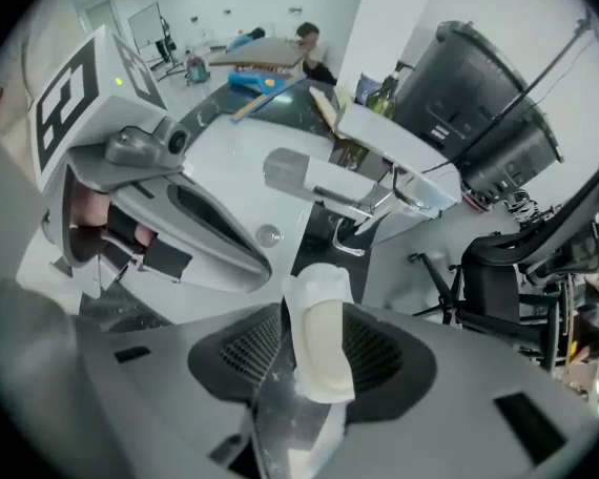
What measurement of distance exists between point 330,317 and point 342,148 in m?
0.317

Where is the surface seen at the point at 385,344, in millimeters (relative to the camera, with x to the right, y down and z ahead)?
(42, 54, 66)

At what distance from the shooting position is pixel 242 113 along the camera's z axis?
293mm

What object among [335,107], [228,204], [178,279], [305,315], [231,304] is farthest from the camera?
[335,107]

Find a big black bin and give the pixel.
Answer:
(490,110)

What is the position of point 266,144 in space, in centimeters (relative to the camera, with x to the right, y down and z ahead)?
(-7.2, -19.8, 29.6)

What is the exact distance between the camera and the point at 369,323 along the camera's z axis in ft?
0.267

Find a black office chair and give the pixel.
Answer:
[532,262]

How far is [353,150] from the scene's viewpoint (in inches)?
11.70

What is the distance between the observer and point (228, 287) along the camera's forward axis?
0.091 m

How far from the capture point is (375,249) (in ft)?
2.714

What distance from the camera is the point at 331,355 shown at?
5.66 inches

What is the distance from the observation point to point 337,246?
0.770ft

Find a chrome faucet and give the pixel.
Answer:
[327, 180]

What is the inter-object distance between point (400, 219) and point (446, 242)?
1256 mm

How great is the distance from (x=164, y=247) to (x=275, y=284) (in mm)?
179

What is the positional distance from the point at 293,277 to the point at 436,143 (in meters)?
1.236

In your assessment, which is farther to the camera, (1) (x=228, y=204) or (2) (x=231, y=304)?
(1) (x=228, y=204)

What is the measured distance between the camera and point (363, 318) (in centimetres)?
8.9

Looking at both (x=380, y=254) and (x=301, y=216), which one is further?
(x=380, y=254)
